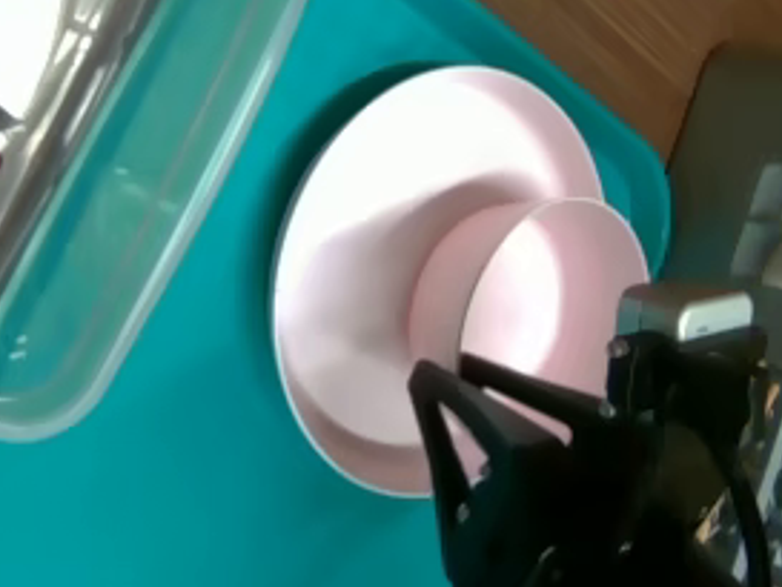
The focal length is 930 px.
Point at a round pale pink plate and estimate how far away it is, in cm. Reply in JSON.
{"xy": [459, 147], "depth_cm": 41.4}
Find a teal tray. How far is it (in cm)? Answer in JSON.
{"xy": [158, 548], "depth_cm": 35.4}
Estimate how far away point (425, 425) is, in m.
0.352
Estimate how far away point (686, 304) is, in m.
0.272
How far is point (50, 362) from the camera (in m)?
0.245
